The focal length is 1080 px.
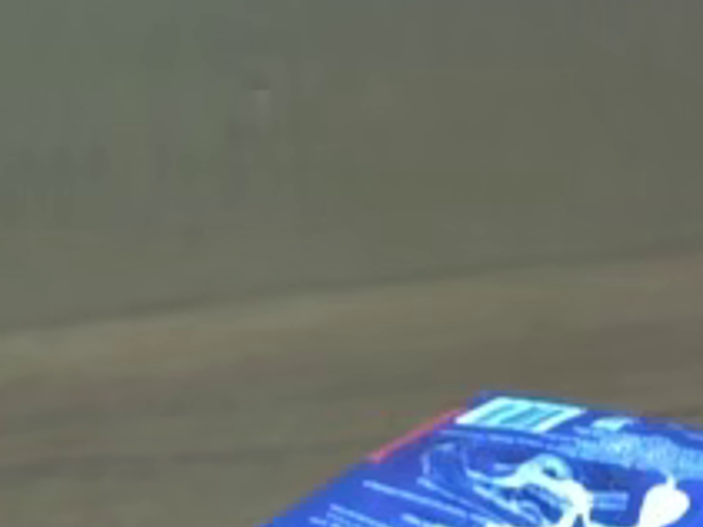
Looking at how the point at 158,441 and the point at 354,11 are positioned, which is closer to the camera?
the point at 158,441

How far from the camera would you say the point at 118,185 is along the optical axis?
1.997 ft

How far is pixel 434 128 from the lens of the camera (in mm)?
619

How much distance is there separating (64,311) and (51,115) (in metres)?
0.12

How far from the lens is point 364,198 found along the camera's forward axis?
2.060ft

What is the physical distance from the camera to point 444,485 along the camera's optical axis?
28.0cm

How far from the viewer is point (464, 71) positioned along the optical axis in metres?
0.61

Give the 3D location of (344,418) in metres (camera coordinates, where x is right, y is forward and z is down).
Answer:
(-0.004, 0.503, 0.071)

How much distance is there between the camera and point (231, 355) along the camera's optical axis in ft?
1.87

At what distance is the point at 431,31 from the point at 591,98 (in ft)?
0.31

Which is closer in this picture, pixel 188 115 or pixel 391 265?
pixel 188 115

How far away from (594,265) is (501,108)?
10.1 cm

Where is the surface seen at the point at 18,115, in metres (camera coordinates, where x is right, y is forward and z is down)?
(-0.185, 0.589, -0.084)

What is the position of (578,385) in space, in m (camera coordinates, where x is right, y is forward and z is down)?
(0.098, 0.516, 0.056)

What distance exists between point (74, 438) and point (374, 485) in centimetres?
25.1

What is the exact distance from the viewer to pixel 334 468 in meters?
0.46

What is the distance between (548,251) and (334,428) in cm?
21.0

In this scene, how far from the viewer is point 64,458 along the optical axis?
1.579ft

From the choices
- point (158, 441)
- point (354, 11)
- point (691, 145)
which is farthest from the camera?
point (691, 145)

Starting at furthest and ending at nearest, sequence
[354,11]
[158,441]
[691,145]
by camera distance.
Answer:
[691,145] → [354,11] → [158,441]

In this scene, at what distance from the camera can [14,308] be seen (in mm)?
626

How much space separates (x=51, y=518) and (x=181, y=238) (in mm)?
224
